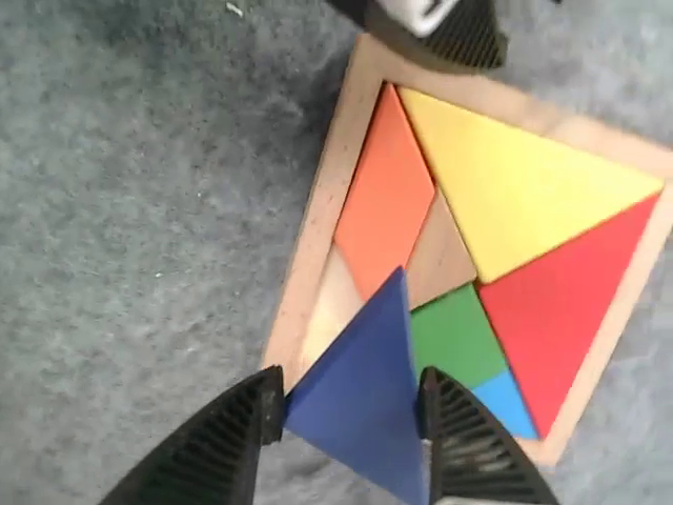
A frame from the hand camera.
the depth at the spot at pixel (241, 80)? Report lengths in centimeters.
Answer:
It's about 13.3 cm away.
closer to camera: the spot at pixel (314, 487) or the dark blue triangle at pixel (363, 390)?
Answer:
It looks like the dark blue triangle at pixel (363, 390) is nearer.
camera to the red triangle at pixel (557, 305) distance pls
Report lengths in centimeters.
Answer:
Maybe 17.2 cm.
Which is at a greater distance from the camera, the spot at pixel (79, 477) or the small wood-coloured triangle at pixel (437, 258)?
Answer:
The more distant is the spot at pixel (79, 477).
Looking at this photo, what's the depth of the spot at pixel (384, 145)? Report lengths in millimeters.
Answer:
I'd estimate 143 mm.
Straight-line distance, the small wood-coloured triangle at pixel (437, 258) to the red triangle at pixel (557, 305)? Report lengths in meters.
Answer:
Around 0.049 m, point to point.
